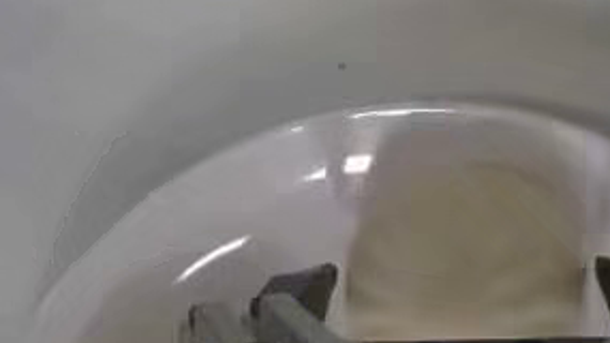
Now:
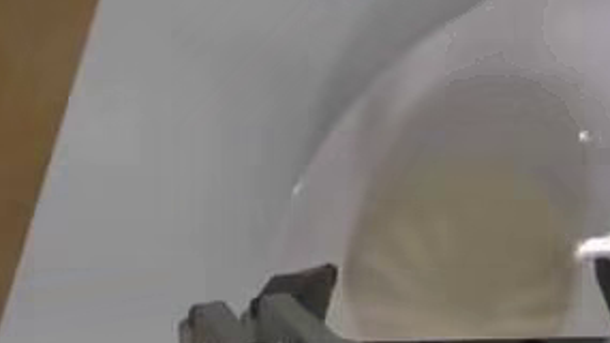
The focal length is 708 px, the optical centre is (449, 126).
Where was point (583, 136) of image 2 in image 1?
hidden
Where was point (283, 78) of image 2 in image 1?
out of view
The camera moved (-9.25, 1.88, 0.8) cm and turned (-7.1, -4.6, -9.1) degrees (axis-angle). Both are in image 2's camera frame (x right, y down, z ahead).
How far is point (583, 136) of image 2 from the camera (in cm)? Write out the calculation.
Match in image 1: hidden, so can't triangulate
Depth by eye: about 25.5 cm
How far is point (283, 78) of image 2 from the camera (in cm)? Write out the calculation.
Match in image 1: out of view, so can't triangulate
Depth by eye: about 27.6 cm
